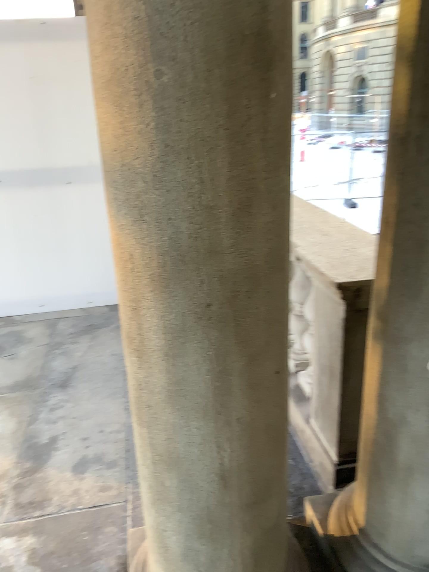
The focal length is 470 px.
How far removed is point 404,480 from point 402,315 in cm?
49

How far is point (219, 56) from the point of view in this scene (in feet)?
2.61

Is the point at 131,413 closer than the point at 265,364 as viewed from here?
No

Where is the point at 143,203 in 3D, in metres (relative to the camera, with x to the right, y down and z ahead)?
(-0.13, -0.14, 0.90)

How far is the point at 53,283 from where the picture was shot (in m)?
3.80

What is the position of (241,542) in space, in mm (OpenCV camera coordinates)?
(70, 666, 1201)

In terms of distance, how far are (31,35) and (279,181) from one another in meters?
2.96

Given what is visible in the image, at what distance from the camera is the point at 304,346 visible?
90.2 inches

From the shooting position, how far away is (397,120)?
42.2 inches

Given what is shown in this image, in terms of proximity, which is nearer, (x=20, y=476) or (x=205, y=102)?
(x=205, y=102)

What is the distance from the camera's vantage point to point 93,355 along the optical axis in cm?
313

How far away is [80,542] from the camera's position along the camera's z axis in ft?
5.86

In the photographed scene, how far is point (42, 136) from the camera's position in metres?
3.41

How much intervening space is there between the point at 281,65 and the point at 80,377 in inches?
95.6

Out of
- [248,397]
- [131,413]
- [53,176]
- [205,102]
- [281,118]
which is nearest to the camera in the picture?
[205,102]

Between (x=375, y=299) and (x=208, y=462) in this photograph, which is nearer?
(x=208, y=462)

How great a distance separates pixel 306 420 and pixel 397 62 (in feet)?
5.07

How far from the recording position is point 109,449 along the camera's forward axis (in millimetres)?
2262

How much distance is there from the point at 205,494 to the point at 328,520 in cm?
73

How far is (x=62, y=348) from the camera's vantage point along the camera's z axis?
3.24 m

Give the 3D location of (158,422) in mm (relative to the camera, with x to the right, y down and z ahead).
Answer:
(-126, 326, 1085)

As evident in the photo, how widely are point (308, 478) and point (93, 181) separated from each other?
2.63 meters

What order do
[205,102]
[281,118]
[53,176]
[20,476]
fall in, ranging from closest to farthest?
1. [205,102]
2. [281,118]
3. [20,476]
4. [53,176]
